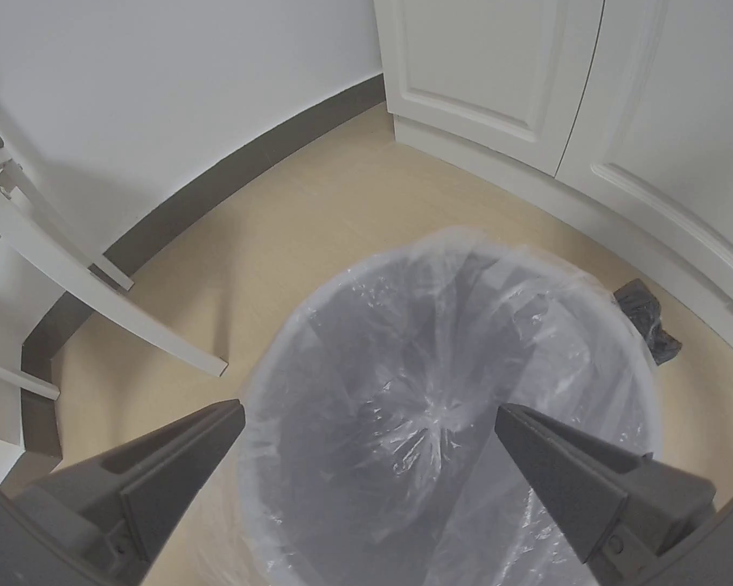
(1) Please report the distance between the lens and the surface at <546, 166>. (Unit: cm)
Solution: Approx. 39.3 centimeters.
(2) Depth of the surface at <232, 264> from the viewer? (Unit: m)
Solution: Approx. 0.520 meters.
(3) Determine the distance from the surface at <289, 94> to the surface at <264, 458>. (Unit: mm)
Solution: Approx. 742 millimeters.
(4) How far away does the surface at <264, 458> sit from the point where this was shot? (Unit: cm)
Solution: Approx. 13.2 centimeters.
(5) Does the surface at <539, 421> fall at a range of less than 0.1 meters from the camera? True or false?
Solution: True.
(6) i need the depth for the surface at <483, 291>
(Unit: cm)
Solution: Approx. 17.4 centimeters.
